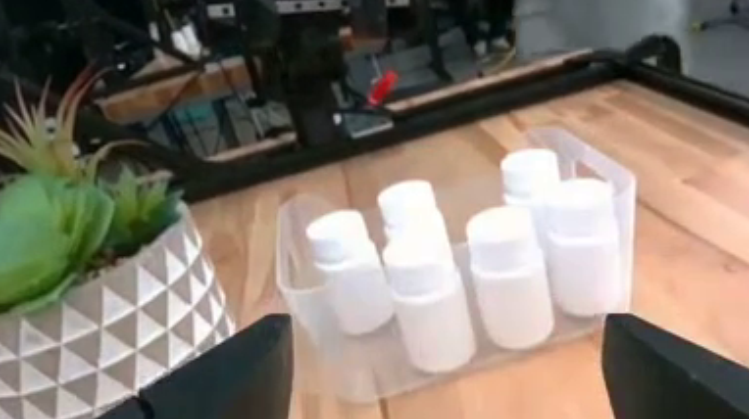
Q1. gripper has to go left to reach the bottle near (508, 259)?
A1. no

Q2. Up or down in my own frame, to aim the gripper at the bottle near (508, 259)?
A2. The gripper should go down.

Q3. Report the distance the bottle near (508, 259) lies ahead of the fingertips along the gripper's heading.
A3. Something like 186mm.

